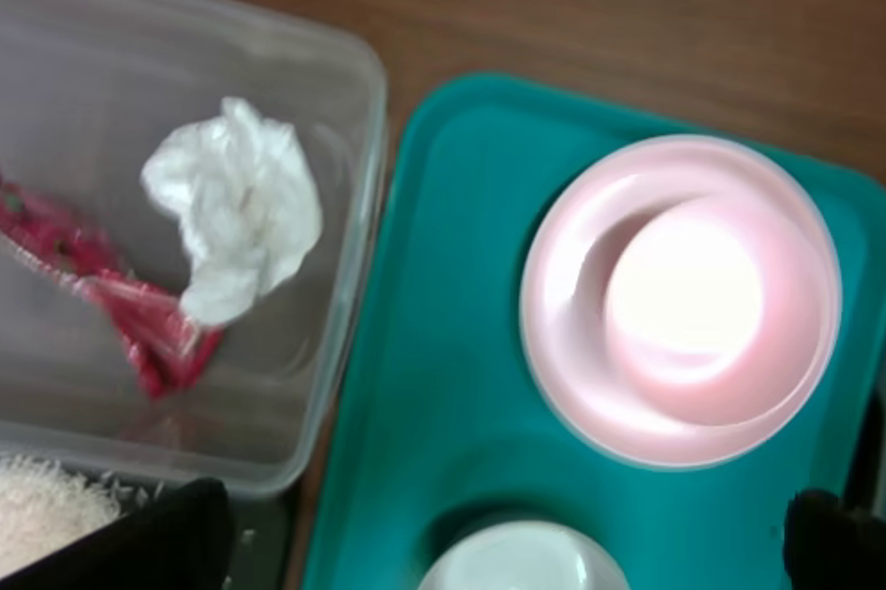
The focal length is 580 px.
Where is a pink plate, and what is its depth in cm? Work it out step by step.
Location: (681, 287)
Opposite edges: (680, 136), (680, 466)
Apparent size = 466 - 136 = 330 px
Physical size ≈ 18.7 cm
Distance = focal length · physical size / apparent size = 580 · 18.7 / 330 = 32.9 cm
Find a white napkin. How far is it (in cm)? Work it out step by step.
Location: (227, 177)
Opposite edges: (210, 120), (262, 294)
Apparent size = √((262 - 210)² + (294 - 120)²) = 182 px
Physical size ≈ 8.8 cm
Distance = focal length · physical size / apparent size = 580 · 8.8 / 182 = 28.0 cm
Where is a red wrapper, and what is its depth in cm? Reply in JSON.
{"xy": [65, 248], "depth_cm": 27.8}
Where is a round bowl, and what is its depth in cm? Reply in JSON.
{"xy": [528, 573], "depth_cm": 34.4}
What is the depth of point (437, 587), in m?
0.332
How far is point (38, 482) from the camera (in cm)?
31.7
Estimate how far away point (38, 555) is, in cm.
31.6
